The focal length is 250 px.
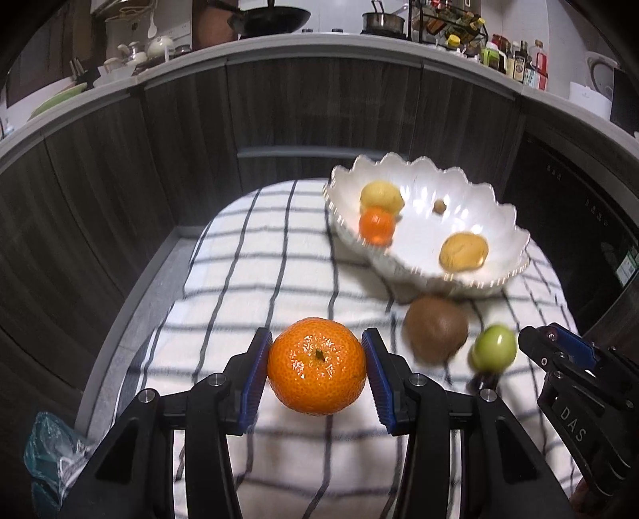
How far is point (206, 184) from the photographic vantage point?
2.804 feet

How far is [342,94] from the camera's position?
0.593m

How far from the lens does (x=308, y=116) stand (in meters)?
0.656

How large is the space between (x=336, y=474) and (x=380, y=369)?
0.129 meters

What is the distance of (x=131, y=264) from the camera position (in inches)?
29.05

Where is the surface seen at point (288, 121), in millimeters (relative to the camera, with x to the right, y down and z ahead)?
(-91, -473, 672)

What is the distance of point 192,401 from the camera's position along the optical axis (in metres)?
0.060

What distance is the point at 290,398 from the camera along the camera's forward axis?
91 millimetres

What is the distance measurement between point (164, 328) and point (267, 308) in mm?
118

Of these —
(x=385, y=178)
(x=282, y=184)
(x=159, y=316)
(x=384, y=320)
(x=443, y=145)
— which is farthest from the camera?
(x=159, y=316)

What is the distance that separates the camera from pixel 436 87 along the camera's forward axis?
0.519 m

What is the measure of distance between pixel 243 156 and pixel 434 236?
70.5 centimetres

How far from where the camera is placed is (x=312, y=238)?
0.326 meters

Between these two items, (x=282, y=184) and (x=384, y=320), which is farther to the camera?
(x=282, y=184)

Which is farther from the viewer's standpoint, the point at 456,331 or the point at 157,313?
the point at 157,313

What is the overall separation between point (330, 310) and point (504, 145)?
0.882m

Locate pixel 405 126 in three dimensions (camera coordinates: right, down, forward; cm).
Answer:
(28.1, -45.5, 64.0)

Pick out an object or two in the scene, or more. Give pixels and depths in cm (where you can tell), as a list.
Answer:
- teal plastic bag [52, 459]
- large mandarin [316, 365]: 9.2 cm
